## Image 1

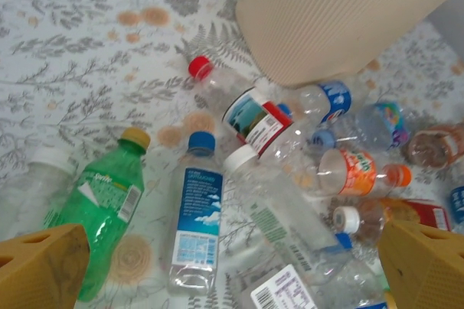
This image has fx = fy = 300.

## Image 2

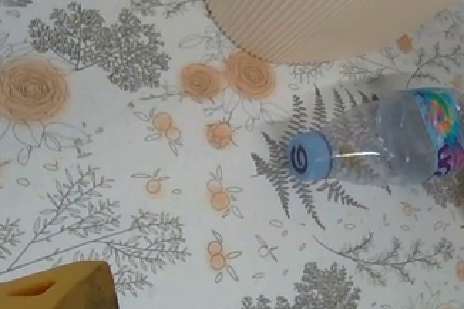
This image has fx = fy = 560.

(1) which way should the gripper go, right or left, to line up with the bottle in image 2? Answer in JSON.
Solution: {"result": "right"}
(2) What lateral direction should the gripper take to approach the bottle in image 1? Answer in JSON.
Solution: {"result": "left"}
